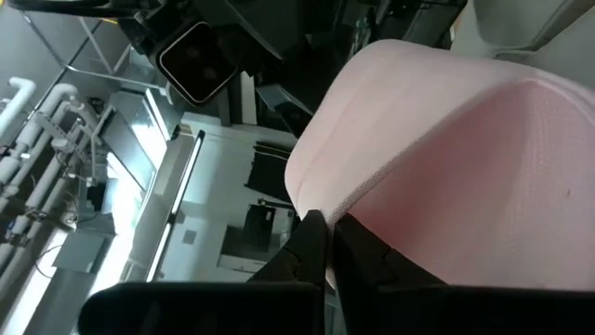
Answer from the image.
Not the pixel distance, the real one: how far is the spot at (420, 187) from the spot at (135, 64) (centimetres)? 384.8cm.
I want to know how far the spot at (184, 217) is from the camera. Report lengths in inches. 160.4in.
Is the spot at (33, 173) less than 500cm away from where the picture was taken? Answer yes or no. Yes.
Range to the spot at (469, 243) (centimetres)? 14.0cm.
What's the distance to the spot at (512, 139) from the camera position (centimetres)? 12.7cm.
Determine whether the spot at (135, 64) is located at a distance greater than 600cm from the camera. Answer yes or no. No.
